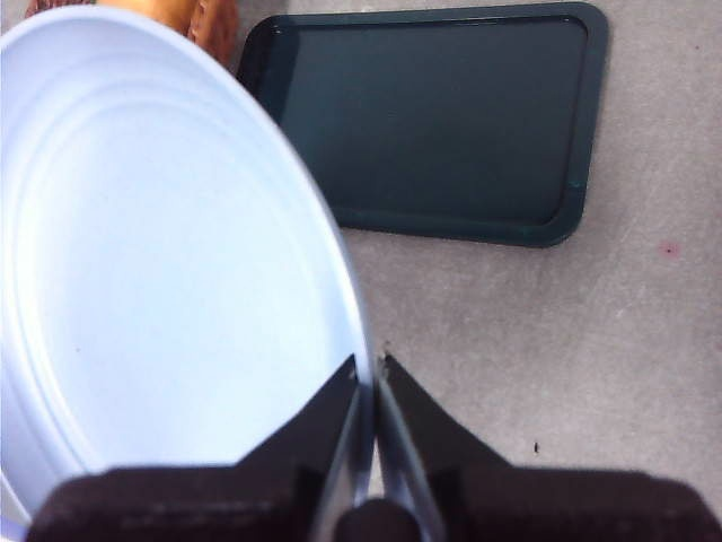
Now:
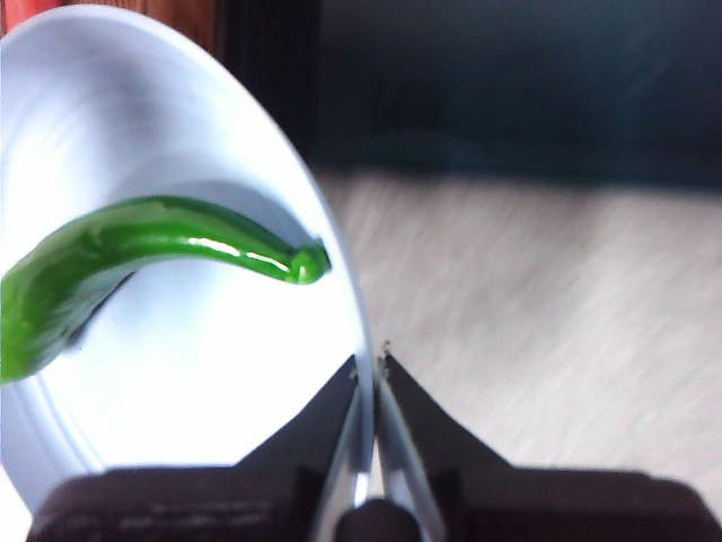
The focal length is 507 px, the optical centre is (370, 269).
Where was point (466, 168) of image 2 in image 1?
[366, 221]
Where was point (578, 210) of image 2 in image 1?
[425, 247]
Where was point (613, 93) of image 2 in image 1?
[443, 188]
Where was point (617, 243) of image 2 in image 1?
[444, 265]
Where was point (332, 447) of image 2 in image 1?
on the gripper
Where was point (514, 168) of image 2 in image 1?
[393, 223]
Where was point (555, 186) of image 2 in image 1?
[414, 234]
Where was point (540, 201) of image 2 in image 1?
[406, 242]
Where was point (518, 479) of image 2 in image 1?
on the gripper
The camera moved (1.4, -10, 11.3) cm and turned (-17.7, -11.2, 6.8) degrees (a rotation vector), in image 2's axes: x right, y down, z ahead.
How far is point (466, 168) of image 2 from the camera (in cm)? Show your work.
Match in image 1: (366, 221)
Lens distortion: small
Corrected for the turn = (366, 221) rotated by (17.7, 11.2, -6.8) degrees = (454, 45)
Shift in y = 45 - 168 = -123 px
Pixels from centre = 45 - 269 = -224 px
Depth = (focal length × move down - pixels from centre × move ahead) / shift = (507 × (-10) - (-224) × 11.3) / (-123) = (-5070 - (-2531.2)) / (-123) = -2538.8 / (-123) = 20.6 cm
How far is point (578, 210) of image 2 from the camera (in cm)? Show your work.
Match in image 1: (425, 247)
Lens distortion: small
Corrected for the turn = (425, 247) rotated by (17.7, 11.2, -6.8) degrees = (523, 64)
Shift in y = 64 - 210 = -146 px
Pixels from centre = 64 - 269 = -205 px
Depth = (focal length × move down - pixels from centre × move ahead) / shift = (507 × (-10) - (-205) × 11.3) / (-146) = (-5070 - (-2316.5)) / (-146) = -2753.5 / (-146) = 18.9 cm
